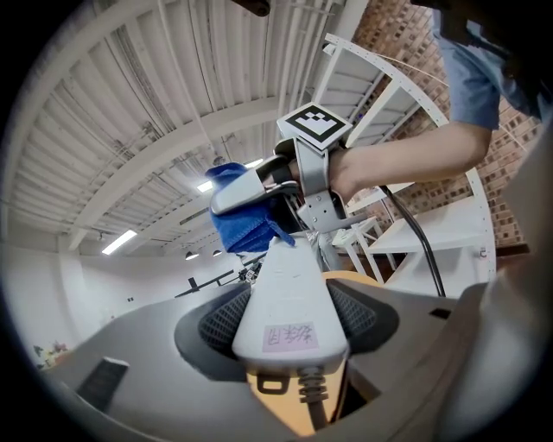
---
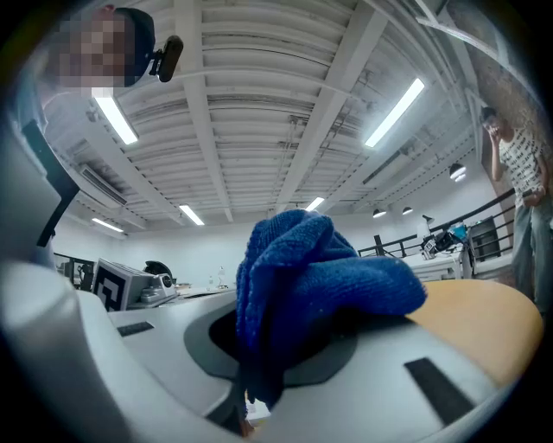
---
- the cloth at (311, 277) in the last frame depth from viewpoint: 2.5 inches
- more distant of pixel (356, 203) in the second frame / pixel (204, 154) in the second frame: Pixel (356, 203) in the second frame
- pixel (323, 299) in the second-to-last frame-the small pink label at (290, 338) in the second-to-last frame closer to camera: The small pink label at (290, 338) in the second-to-last frame
